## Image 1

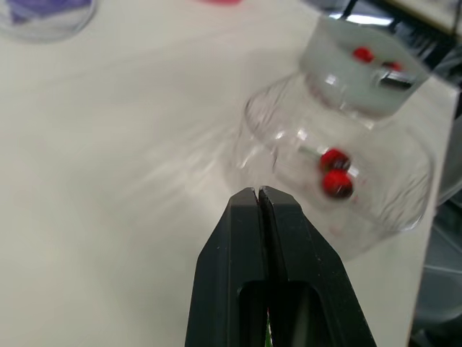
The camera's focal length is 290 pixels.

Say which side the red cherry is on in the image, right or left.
right
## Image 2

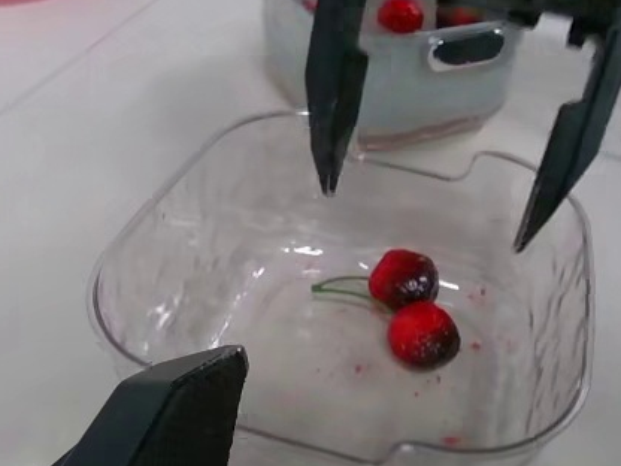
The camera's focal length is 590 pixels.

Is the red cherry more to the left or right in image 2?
right
